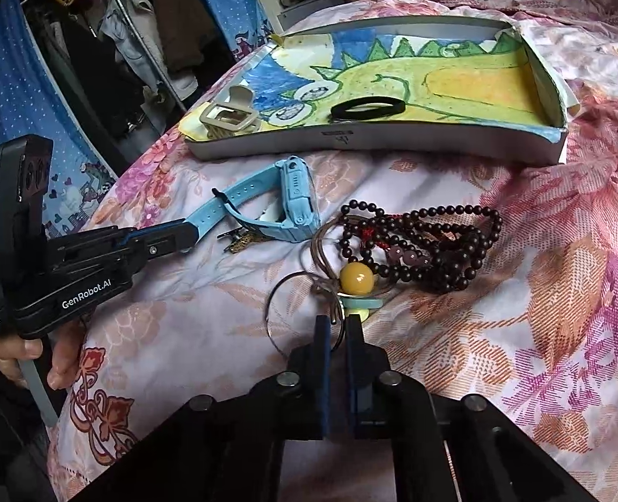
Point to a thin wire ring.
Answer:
[280, 305]

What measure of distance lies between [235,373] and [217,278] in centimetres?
7.2

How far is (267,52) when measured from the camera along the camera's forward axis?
13.71 inches

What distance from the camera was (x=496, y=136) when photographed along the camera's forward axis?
5.39 inches

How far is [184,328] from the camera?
140 millimetres

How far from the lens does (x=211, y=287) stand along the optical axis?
0.501 feet

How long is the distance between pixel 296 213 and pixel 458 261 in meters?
0.095

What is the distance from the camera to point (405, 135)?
171mm

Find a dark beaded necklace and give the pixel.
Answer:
(425, 246)

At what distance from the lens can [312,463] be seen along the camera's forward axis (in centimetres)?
8.0

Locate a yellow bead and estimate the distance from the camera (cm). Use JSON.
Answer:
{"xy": [357, 279], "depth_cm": 13.1}

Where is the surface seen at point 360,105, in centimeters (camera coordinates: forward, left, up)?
(22.8, -4.5, 13.3)

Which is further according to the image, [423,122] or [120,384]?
[423,122]

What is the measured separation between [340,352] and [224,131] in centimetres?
23.0

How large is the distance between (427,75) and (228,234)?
0.799ft

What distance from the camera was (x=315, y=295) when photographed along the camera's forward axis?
0.491 feet

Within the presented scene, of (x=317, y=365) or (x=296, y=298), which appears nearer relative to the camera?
(x=317, y=365)

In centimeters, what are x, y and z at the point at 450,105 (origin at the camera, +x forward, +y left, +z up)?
(19.0, -11.6, 12.3)

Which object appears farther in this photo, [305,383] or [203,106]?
[203,106]

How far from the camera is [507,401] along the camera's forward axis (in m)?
0.075
